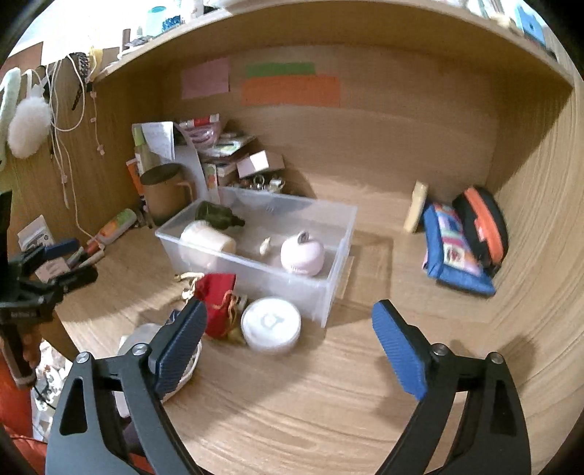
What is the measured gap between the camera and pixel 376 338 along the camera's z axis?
0.772 feet

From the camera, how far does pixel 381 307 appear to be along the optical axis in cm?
10.1

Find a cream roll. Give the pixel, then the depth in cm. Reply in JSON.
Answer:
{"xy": [208, 240], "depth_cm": 29.3}

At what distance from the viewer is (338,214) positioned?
1.100 ft

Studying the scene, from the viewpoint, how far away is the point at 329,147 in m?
0.41

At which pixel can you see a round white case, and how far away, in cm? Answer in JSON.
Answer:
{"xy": [271, 323], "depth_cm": 22.8}

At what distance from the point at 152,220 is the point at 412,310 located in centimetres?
53.0

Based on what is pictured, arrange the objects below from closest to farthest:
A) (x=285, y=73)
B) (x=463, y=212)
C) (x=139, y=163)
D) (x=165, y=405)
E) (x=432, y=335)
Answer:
1. (x=165, y=405)
2. (x=432, y=335)
3. (x=463, y=212)
4. (x=285, y=73)
5. (x=139, y=163)

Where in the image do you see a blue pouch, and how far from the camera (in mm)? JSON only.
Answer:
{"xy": [456, 255], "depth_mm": 255}

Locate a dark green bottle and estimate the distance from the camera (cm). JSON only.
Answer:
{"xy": [217, 215], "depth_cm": 35.6}

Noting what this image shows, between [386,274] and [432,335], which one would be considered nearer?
[432,335]

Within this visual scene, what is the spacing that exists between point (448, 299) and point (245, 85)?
539mm

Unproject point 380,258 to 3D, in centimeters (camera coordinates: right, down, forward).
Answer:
(14.9, 2.6, 34.5)

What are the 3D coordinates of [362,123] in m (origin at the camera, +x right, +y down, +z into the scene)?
(0.136, -0.220, 0.357)

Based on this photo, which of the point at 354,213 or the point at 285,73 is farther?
the point at 285,73

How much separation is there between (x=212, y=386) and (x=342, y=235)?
28.3 centimetres

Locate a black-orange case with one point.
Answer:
[482, 226]

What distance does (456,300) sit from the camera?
0.864 feet

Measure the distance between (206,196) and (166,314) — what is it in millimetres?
211

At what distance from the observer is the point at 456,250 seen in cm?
26.0

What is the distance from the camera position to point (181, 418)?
0.16 m

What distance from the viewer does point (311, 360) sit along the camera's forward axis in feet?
0.72

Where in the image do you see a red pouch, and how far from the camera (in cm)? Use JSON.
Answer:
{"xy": [215, 295], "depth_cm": 24.8}
